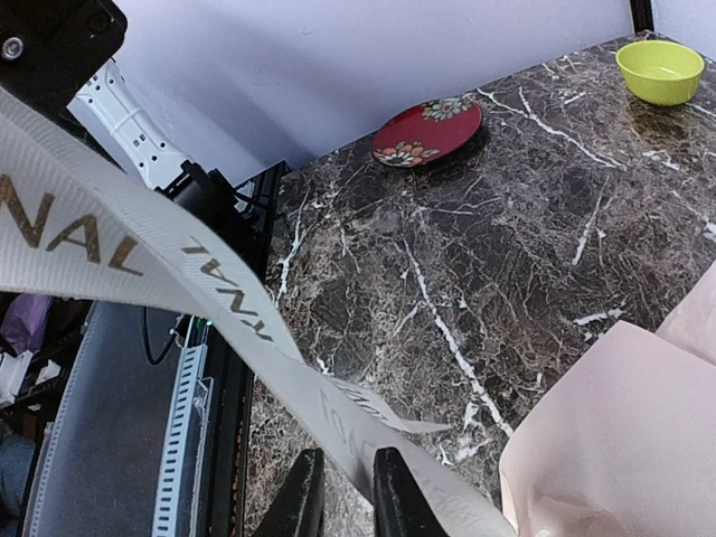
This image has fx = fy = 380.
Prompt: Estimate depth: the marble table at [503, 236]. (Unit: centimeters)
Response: roughly 33.4cm

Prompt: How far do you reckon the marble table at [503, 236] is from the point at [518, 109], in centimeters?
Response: roughly 22.7cm

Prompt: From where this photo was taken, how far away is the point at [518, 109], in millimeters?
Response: roughly 443mm

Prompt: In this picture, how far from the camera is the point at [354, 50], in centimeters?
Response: roughly 53.0cm

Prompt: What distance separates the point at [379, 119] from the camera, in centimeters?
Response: roughly 61.6cm

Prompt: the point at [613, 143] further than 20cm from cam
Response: yes

